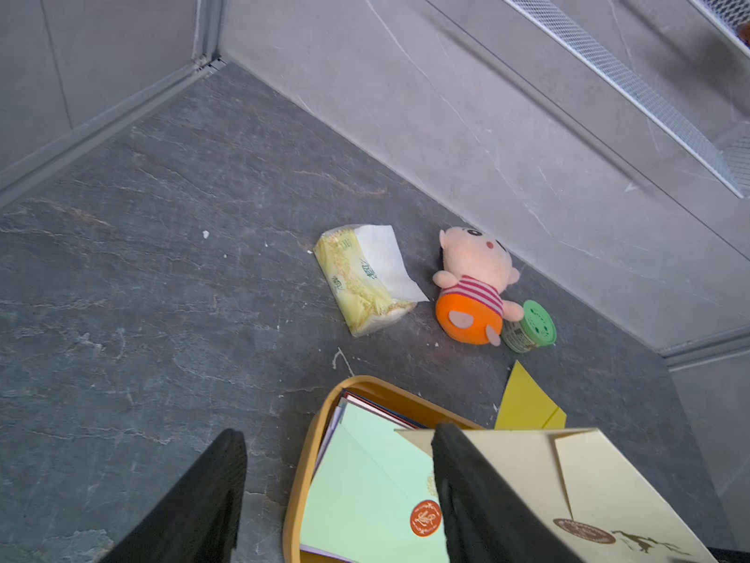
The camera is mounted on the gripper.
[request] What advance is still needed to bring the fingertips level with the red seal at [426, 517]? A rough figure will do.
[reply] About 93mm
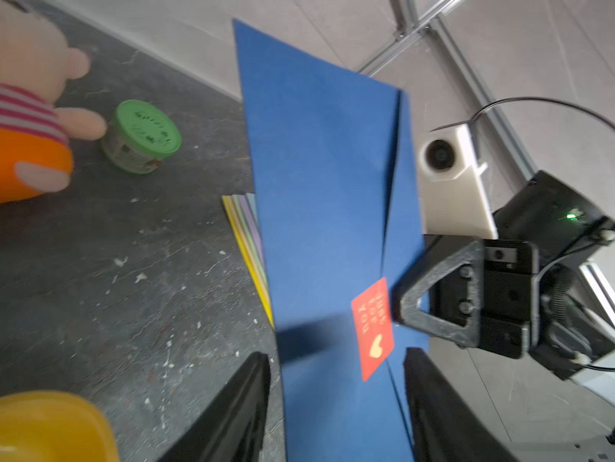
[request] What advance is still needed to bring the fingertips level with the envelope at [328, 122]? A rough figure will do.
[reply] About 49mm
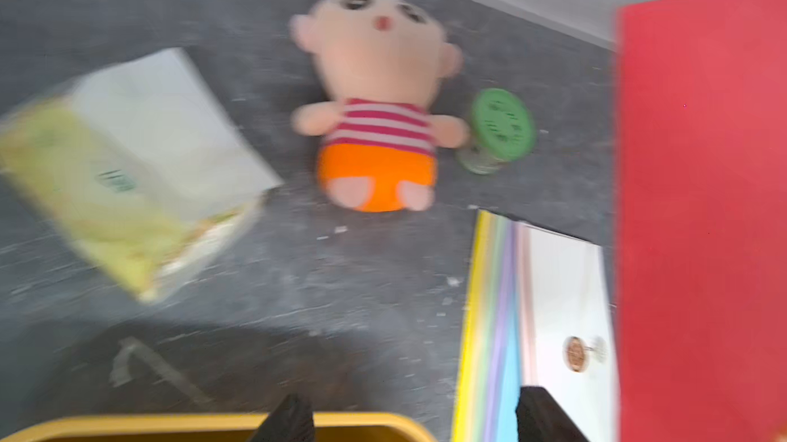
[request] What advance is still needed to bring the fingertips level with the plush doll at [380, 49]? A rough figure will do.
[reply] About 248mm
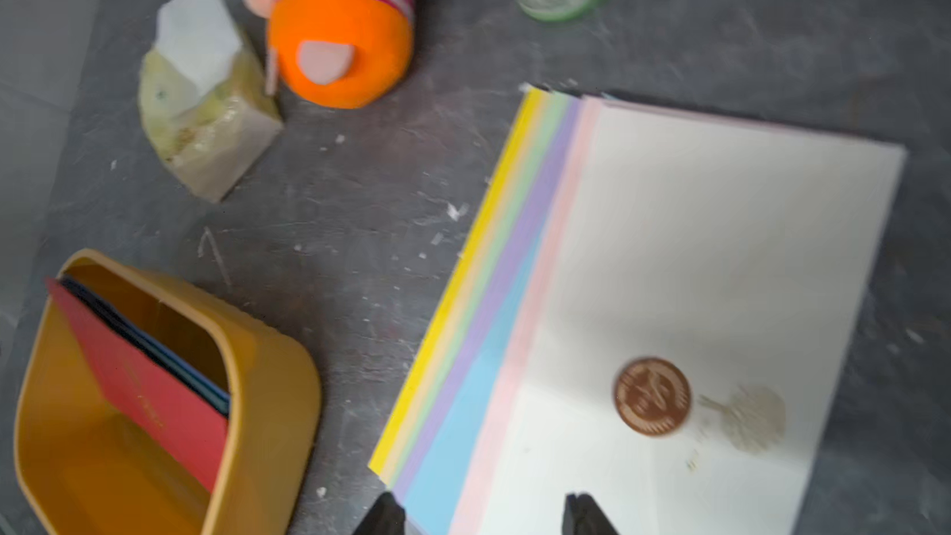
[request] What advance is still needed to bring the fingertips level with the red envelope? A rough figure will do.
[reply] About 130mm
